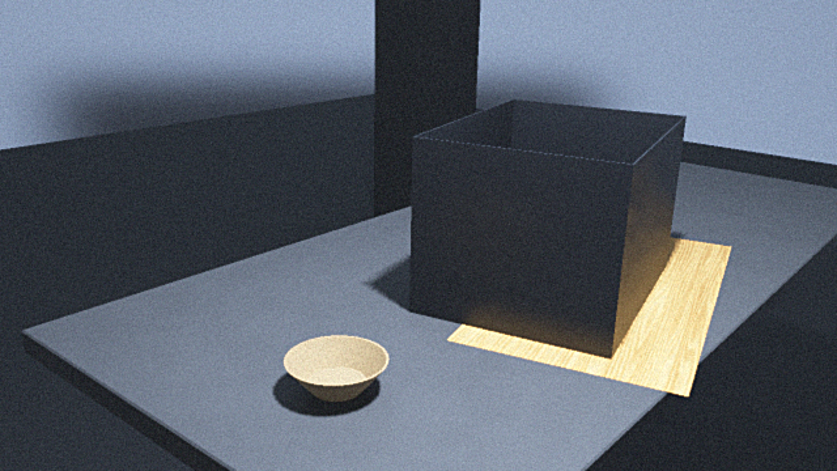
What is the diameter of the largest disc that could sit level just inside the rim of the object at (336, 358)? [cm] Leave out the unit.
9.7
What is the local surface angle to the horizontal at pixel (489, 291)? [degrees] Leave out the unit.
90
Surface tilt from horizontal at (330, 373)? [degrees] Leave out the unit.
2
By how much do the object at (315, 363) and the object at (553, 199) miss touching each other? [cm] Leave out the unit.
14.4
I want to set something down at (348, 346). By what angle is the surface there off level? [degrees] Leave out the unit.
53
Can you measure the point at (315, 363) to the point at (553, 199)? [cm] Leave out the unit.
29.9
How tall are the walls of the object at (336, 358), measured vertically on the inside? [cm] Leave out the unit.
2.5
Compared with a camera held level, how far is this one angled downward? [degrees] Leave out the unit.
19
